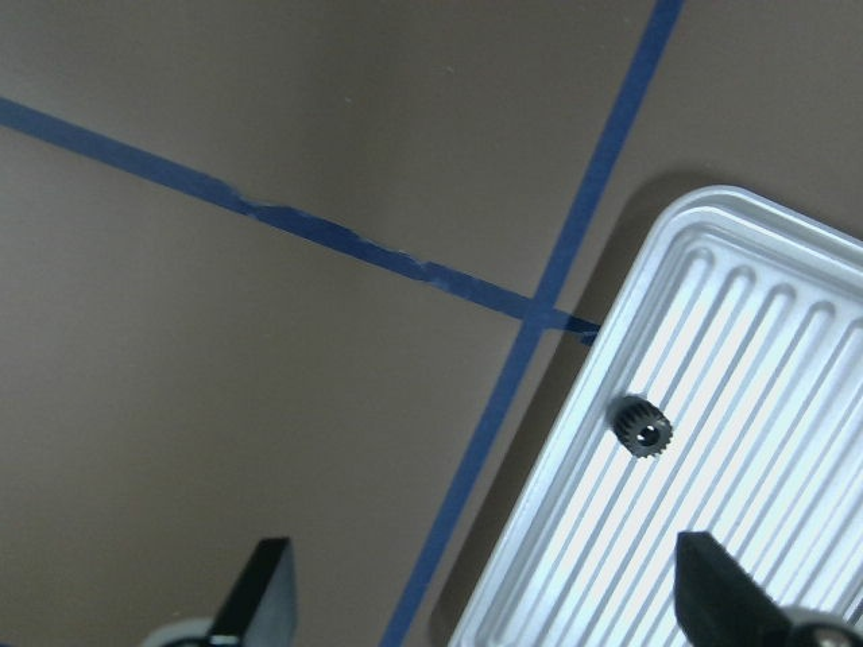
<question>Distance between end-effector fingertips and the ribbed metal tray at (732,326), in centimeters?</question>
<answer>16.1 cm</answer>
